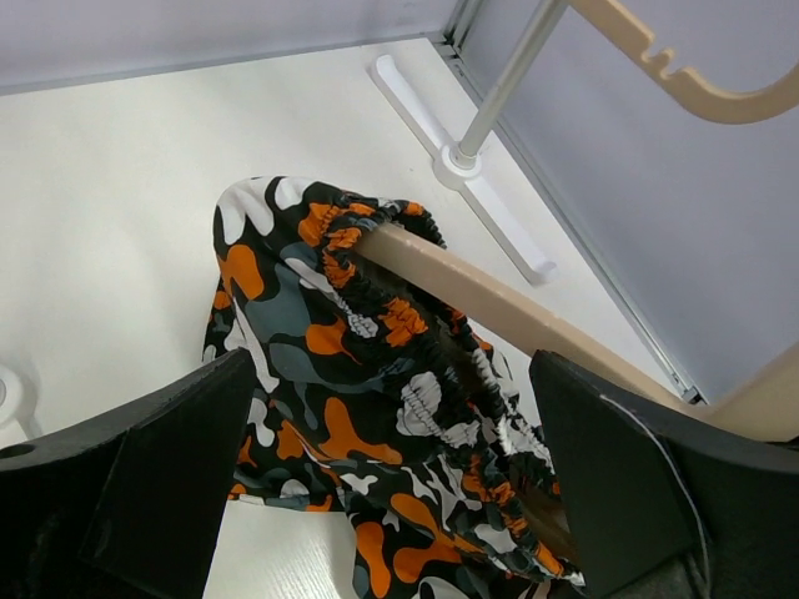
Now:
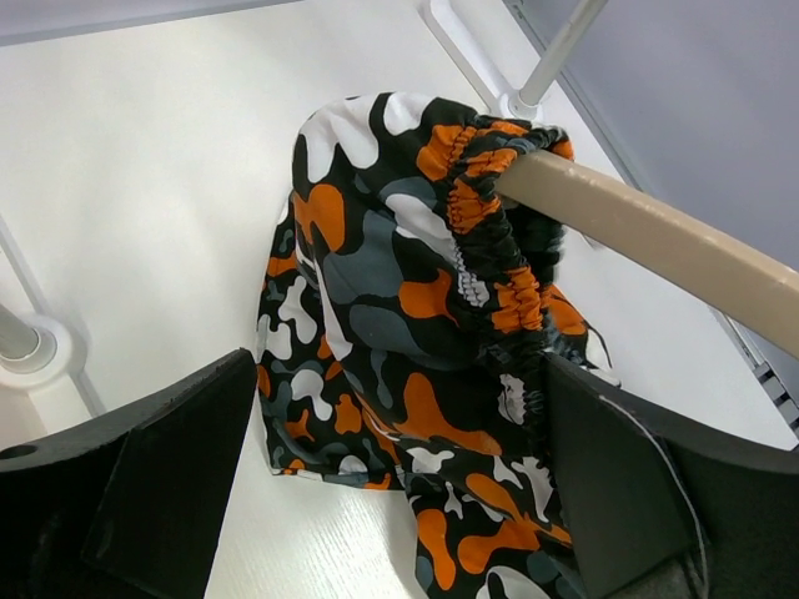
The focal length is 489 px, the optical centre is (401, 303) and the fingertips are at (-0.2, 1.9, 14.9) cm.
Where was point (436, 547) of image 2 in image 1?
[373, 557]
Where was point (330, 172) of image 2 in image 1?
[243, 235]
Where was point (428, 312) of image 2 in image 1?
[330, 350]
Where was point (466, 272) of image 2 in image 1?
[353, 314]
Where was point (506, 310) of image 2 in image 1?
[396, 330]
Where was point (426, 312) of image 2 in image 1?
[328, 350]
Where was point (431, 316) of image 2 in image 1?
[333, 353]
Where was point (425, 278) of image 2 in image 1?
[327, 321]
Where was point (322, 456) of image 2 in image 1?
[265, 480]
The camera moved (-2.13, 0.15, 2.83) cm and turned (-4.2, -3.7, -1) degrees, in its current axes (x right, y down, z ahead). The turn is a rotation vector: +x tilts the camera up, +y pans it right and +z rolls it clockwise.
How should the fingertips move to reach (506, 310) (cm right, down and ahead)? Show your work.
Match in image 1: (396, 330)
Lens distortion: small
Without the rotation = (396, 330) rotated by (4.2, 3.7, 1) degrees = (427, 294)
Disparity in x = 427 - 506 = -79 px
Pixels from centre = 427 - 401 = 26 px
Depth = (focal length * move right - pixels from centre * move ahead) / disparity = (489 * (-2.13) - 26 * 2.83) / (-79) = (-1041.57 - 73.58) / (-79) = -1115.15 / (-79) = 14.1 cm
Right of the camera = (x - centre x) * depth / focal length = (506 - 401) * 14.1 / 489 = 3.0 cm
Down from the camera = (y - centre y) * depth / focal length = (310 - 303) * 14.1 / 489 = 0.2 cm
From the fingertips = (right, down, depth) - fingertips = (3.0, 0.2, 14.1) - (-0.2, 1.9, 14.9) = (3.2, -1.7, -0.8) cm
Between the fingers? maybe
